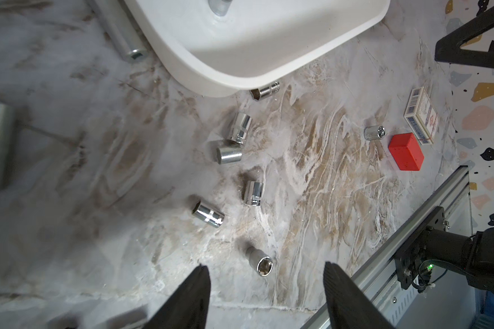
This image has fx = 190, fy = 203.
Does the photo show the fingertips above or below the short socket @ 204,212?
In the photo, the fingertips are below the short socket @ 204,212.
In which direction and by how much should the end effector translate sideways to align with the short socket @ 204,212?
Looks like 5.2 cm left.
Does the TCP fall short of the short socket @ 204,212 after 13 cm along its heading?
No
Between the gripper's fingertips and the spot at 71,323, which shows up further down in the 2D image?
The spot at 71,323 is further down in the 2D image.
